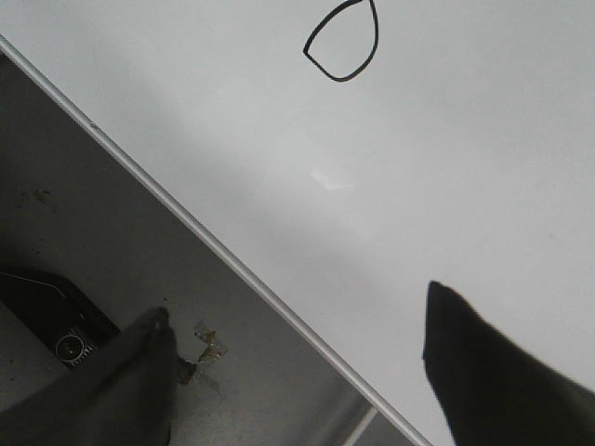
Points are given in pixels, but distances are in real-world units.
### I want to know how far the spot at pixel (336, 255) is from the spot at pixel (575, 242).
18.7cm

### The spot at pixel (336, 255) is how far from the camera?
42.0cm

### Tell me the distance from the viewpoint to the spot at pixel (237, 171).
43.0cm

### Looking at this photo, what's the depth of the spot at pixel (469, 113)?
30.8cm

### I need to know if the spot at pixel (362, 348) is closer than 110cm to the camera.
Yes

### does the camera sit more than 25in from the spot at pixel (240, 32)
No

